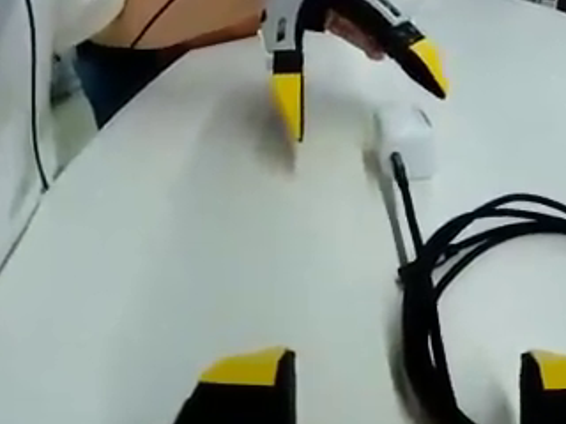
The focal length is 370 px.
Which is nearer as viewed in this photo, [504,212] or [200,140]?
[504,212]

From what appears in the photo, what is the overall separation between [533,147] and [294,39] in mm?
208

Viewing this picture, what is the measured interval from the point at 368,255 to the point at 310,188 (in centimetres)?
7.5

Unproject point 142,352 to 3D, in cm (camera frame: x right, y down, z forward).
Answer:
(-7.3, 6.6, 16.5)

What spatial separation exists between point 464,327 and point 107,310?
0.606 ft

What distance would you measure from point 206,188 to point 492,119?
0.831 feet

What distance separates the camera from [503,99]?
32.3cm

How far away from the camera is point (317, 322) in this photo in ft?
0.53

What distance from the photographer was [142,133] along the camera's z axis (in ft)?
1.27

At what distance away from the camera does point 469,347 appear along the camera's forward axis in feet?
0.44

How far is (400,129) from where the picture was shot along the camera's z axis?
21.9 cm

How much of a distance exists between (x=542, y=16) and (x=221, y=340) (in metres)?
1.22

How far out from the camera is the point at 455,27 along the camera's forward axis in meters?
0.65

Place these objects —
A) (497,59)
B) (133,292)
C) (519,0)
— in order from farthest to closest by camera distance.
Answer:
(519,0)
(497,59)
(133,292)

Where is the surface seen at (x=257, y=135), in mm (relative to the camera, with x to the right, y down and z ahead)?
(-25, -67, 328)

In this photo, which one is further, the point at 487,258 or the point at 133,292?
the point at 133,292

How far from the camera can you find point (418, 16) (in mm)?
760

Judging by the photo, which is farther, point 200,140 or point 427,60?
point 200,140

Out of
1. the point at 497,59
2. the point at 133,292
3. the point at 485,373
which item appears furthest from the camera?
the point at 497,59

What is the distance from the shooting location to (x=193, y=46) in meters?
0.72

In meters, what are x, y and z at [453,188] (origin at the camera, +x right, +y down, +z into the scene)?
(0.108, -0.015, 0.220)

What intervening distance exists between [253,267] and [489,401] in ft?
0.43

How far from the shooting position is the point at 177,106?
433 mm
